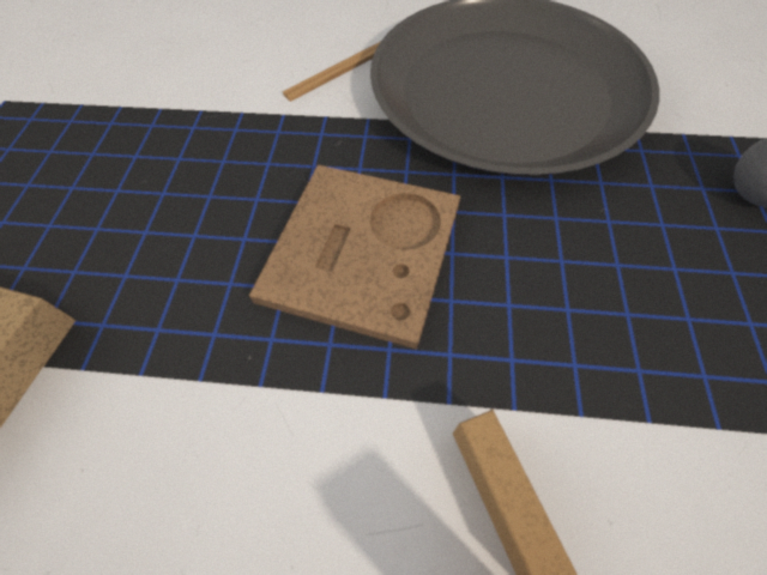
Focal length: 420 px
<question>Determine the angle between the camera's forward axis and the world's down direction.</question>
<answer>29 deg</answer>
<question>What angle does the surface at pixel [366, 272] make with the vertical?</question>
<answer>90 deg</answer>
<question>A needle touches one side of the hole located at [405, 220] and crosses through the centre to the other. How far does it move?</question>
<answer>42 mm</answer>
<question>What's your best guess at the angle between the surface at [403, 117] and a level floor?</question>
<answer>36 deg</answer>
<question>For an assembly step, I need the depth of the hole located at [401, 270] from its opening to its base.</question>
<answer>4 mm</answer>
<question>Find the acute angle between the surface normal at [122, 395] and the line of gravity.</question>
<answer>0 deg</answer>
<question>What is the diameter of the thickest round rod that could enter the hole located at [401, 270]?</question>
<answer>9 mm</answer>
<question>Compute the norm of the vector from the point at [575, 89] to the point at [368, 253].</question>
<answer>212 mm</answer>
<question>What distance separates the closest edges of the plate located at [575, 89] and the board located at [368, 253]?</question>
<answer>19 mm</answer>
